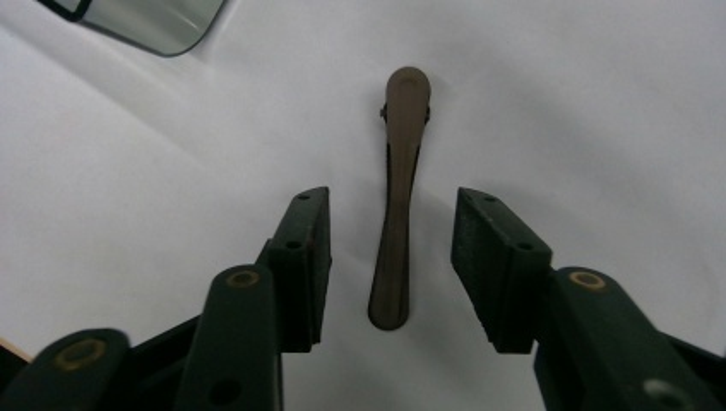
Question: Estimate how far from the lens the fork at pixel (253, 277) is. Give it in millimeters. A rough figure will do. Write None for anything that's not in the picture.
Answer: None

